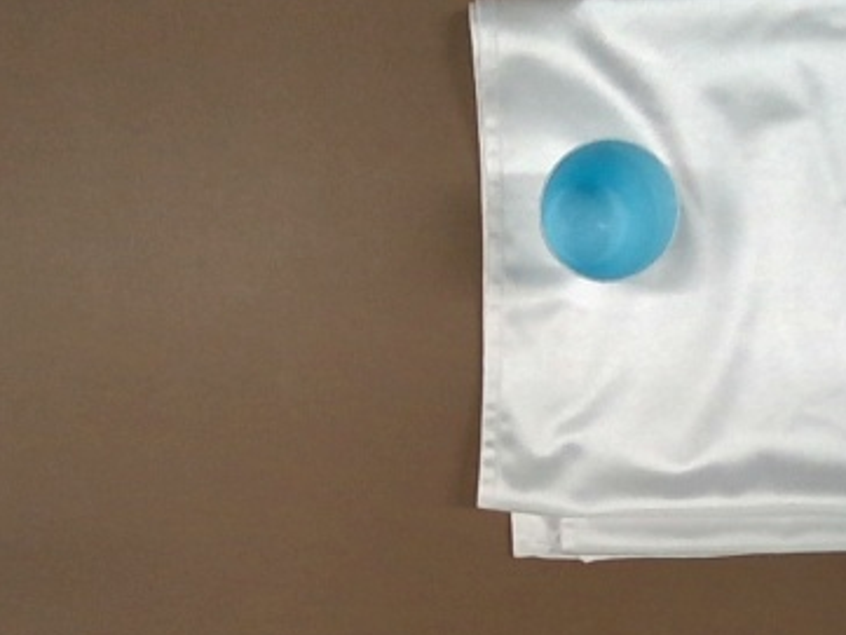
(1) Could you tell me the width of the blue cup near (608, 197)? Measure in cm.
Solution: 7.3 cm
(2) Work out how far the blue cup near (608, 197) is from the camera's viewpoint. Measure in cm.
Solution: 48.1 cm
